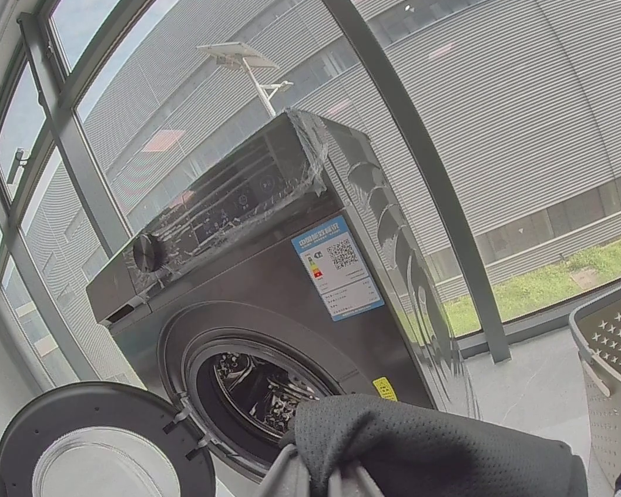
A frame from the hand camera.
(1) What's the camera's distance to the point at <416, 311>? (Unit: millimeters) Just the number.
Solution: 391
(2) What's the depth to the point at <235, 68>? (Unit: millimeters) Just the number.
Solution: 1098
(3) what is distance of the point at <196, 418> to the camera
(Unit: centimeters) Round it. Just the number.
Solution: 56
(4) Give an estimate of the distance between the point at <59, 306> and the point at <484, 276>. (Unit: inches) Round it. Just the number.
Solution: 117
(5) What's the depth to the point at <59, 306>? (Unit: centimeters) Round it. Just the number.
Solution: 210
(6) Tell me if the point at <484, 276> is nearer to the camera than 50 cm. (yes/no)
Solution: No
